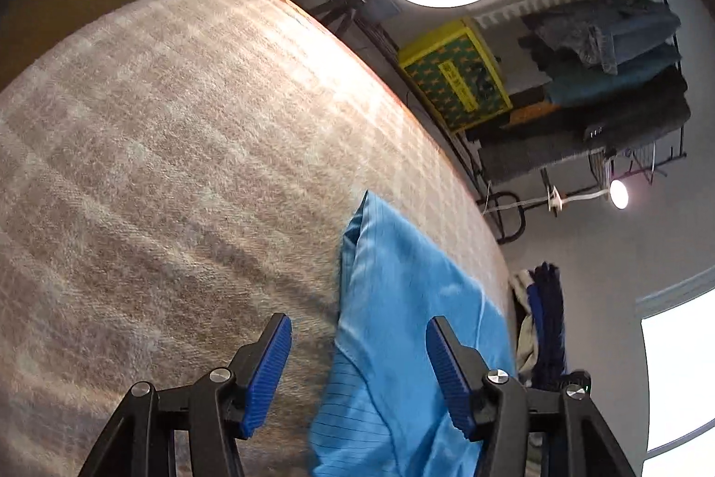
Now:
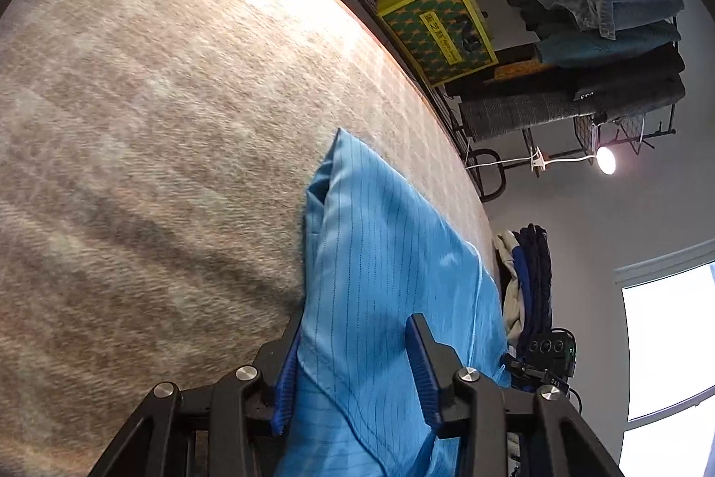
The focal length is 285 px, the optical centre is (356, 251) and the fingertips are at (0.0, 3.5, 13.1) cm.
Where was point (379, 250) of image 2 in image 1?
[393, 278]
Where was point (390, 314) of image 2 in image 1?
[403, 325]
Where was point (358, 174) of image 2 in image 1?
[380, 225]
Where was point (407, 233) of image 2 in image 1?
[415, 267]
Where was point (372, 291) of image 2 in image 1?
[387, 306]
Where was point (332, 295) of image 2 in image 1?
[360, 306]
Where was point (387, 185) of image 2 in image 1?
[400, 233]
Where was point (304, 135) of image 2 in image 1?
[341, 194]
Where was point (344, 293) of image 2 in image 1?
[367, 305]
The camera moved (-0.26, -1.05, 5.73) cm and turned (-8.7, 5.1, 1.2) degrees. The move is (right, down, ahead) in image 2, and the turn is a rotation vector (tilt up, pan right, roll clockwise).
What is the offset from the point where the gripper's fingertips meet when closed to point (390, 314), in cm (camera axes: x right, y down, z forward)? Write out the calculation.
In image 1: (403, 325)
Lens distortion: small
Without the rotation = (403, 325) rotated by (8.7, -5.1, -1.2) degrees = (377, 279)
Parallax in y = 279 - 314 = -35 px
Pixels from centre = 279 - 251 = 28 px
Depth = (focal length * move down - pixels from centre * move ahead) / parallax = (285 * (-1.05) - 28 * 5.73) / (-35) = (-299.25 - 160.44) / (-35) = -459.69 / (-35) = 13.1 cm
Right of the camera = (x - centre x) * depth / focal length = (390 - 356) * 13.1 / 285 = 1.6 cm
Down from the camera = (y - centre y) * depth / focal length = (314 - 251) * 13.1 / 285 = 2.9 cm
Offset = (right, down, depth) - fingertips = (1.6, 2.9, 13.1) - (0.0, 3.5, 13.1) = (1.6, -0.6, 0.0) cm
Is that point where the fingertips would close? yes
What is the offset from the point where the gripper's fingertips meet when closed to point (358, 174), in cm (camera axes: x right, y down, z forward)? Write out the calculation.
In image 1: (380, 225)
Lens distortion: small
Without the rotation = (380, 225) rotated by (8.7, -5.1, -1.2) degrees = (354, 180)
Parallax in y = 180 - 174 = 6 px, too small to triangulate
Depth ≈ 14.9 cm
Right of the camera ≈ 0.1 cm
Down from the camera ≈ -4.2 cm
Offset = (right, down, depth) - fingertips = (0.1, -4.2, 14.9) - (0.0, 3.5, 13.1) = (0.1, -7.7, 1.8) cm
Is that point where the fingertips would close? no
